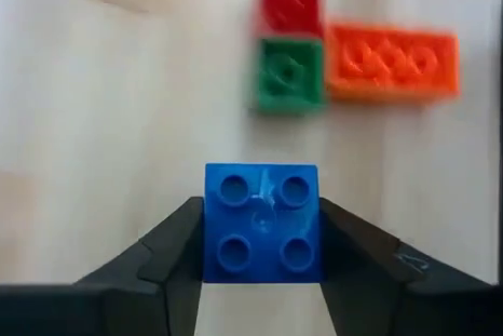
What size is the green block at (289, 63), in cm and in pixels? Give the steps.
Real size ≈ 3.4 cm
Edges: (289, 38), (289, 112)
Size in pixels = 112 − 38 = 74 px
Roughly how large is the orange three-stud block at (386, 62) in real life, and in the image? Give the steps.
Real size ≈ 6.3 cm
Edges: (326, 61), (458, 65)
Size in pixels = √((458 − 326)² + (65 − 61)²) = 132 px
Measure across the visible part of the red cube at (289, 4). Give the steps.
Real size ≈ 3.0 cm
Edges: (259, 3), (322, 6)
Size in pixels = √((322 − 259)² + (6 − 3)²) = 63 px
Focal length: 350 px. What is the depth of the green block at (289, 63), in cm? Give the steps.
Depth = focal length × real size ÷ size in pixels = 350 × 3.4 ÷ 74 = 16.1 cm
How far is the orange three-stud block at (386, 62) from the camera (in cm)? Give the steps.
Depth = focal length × real size ÷ size in pixels = 350 × 6.3 ÷ 132 = 16.7 cm
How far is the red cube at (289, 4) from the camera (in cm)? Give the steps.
Depth = focal length × real size ÷ size in pixels = 350 × 3.0 ÷ 63 = 16.7 cm
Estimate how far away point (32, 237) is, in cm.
15.8
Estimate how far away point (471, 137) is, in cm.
18.3
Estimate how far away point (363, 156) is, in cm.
17.7
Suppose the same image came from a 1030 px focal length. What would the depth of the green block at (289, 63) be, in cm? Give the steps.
Depth = focal length × real size ÷ size in pixels = 1030 × 3.4 ÷ 74 = 47.3 cm
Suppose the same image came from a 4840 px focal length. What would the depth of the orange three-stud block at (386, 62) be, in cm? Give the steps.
Depth = focal length × real size ÷ size in pixels = 4840 × 6.3 ÷ 132 = 231.0 cm
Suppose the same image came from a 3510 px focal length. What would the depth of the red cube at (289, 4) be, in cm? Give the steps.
Depth = focal length × real size ÷ size in pixels = 3510 × 3.0 ÷ 63 = 167.1 cm
